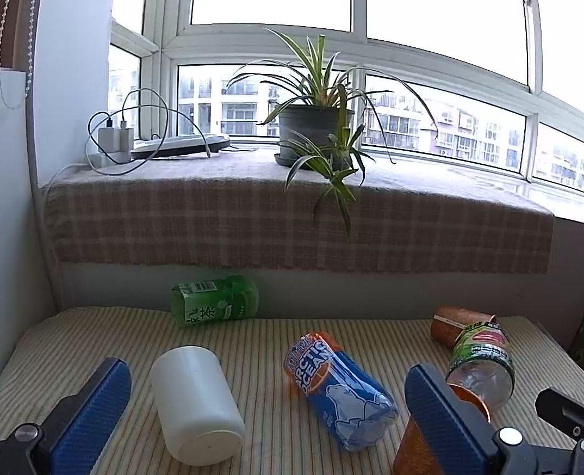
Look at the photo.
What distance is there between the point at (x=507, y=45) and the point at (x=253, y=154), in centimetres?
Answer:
137.0 centimetres
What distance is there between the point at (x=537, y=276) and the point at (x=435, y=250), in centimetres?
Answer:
28.5 centimetres
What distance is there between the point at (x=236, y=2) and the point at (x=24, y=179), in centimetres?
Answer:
100.1 centimetres
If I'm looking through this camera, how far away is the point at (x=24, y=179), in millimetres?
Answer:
395 millimetres
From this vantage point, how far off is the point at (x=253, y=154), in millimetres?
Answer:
723 millimetres
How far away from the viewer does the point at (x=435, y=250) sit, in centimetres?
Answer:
51.6 centimetres
